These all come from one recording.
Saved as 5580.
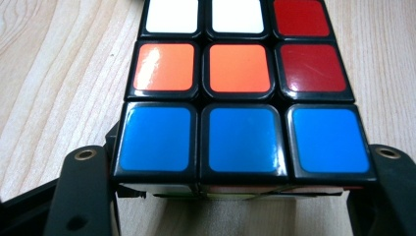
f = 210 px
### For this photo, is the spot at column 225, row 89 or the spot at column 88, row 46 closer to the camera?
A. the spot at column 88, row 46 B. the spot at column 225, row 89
B. the spot at column 225, row 89

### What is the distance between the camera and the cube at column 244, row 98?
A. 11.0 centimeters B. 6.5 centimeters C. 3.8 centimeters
B. 6.5 centimeters

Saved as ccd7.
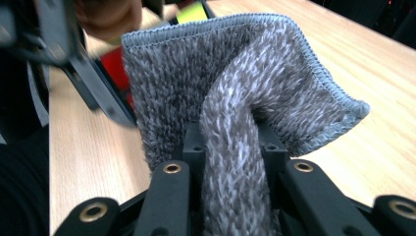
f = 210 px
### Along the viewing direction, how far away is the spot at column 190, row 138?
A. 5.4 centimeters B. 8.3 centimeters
B. 8.3 centimeters

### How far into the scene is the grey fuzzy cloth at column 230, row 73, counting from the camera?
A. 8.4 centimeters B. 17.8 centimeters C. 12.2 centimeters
A. 8.4 centimeters

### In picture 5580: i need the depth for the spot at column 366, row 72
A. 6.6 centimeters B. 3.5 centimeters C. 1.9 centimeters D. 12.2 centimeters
D. 12.2 centimeters

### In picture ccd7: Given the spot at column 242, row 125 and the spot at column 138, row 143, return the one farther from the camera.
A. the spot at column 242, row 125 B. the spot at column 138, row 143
B. the spot at column 138, row 143

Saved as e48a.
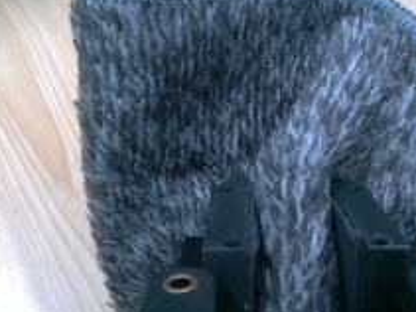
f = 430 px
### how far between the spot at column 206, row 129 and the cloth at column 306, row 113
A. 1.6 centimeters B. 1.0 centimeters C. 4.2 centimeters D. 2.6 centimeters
D. 2.6 centimeters

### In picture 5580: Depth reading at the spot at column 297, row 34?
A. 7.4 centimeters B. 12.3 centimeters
A. 7.4 centimeters

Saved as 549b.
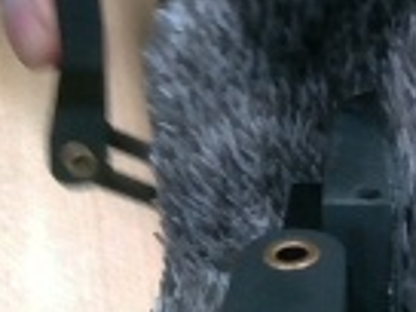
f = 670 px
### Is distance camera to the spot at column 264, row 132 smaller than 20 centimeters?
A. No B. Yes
B. Yes

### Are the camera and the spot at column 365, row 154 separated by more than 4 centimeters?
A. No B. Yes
B. Yes

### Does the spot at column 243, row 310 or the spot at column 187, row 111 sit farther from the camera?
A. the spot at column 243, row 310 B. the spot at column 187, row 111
B. the spot at column 187, row 111

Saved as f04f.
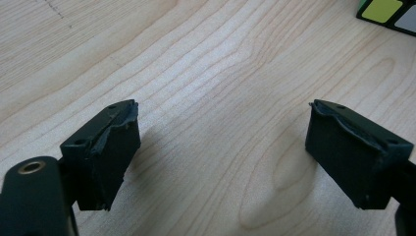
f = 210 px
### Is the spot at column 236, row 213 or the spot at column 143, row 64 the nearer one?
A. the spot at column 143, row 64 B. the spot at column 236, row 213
B. the spot at column 236, row 213

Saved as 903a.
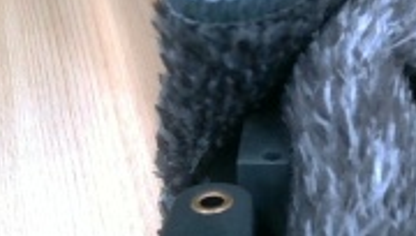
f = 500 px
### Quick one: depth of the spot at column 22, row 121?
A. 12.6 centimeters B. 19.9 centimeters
B. 19.9 centimeters

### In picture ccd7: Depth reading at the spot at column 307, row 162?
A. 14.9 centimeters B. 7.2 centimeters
B. 7.2 centimeters

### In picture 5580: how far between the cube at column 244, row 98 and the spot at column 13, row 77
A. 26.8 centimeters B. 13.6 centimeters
B. 13.6 centimeters

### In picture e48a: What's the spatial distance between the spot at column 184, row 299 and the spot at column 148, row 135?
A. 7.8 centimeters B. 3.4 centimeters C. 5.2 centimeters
C. 5.2 centimeters

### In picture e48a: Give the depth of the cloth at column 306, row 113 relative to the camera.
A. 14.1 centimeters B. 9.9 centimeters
B. 9.9 centimeters

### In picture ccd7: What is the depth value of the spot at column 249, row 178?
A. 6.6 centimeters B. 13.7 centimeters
A. 6.6 centimeters

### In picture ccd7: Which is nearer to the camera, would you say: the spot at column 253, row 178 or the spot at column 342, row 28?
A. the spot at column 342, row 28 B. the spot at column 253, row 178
B. the spot at column 253, row 178

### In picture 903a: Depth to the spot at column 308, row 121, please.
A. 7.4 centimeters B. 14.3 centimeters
A. 7.4 centimeters

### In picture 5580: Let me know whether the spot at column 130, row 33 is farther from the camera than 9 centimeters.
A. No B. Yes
B. Yes

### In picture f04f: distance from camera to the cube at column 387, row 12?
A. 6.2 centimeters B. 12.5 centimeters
B. 12.5 centimeters

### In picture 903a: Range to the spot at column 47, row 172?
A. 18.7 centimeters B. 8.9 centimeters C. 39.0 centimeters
A. 18.7 centimeters

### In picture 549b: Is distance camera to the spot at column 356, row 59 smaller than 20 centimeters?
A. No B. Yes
B. Yes

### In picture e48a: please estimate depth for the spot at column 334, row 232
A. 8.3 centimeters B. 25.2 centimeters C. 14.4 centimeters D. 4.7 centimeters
A. 8.3 centimeters

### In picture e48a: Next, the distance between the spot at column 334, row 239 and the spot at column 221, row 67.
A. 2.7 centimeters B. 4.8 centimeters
B. 4.8 centimeters

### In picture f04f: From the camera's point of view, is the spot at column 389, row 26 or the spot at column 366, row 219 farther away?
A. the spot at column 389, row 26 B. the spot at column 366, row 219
A. the spot at column 389, row 26

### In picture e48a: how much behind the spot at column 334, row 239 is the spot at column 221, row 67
2.1 centimeters

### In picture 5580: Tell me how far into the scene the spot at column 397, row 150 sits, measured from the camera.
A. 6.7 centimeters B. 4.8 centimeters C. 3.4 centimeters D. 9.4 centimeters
A. 6.7 centimeters

